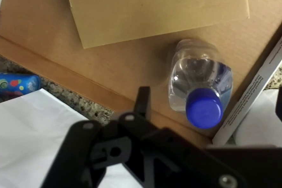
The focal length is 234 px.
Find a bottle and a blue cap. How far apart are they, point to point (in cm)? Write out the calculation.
Bottle: at (195, 74), depth ≈ 22.3 cm
Blue cap: at (205, 112), depth ≈ 18.6 cm
Difference across the image ≈ 3.0 cm
Depth difference = 22.3 − 18.6 = 3.7 cm
Straight-line distance = √(difference across the image² + depth difference²) = √(3.0² + 3.7²) = 4.8 cm
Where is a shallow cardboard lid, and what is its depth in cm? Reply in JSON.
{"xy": [119, 68], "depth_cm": 36.7}
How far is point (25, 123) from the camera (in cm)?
28.5
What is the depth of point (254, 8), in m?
0.332
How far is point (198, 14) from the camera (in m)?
0.285
